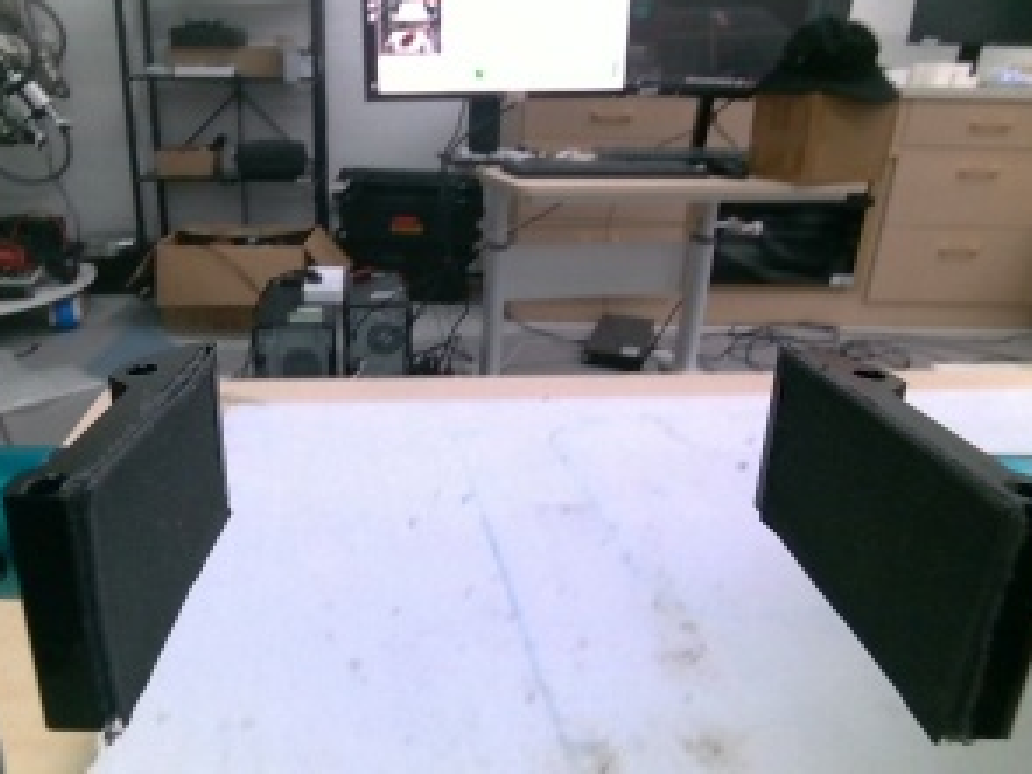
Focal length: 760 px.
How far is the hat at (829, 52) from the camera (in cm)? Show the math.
Physical size: about 15.8 cm
Edge pixels: (827, 94), (832, 20)
Size in the image = sqrt((832 - 827)^2 + (94 - 20)^2) = 74 px
Depth = focal length * physical size / size in the image = 760 * 15.8 / 74 = 162.3 cm
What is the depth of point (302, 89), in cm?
323.6
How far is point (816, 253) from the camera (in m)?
2.895
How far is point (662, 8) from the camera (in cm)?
186.1
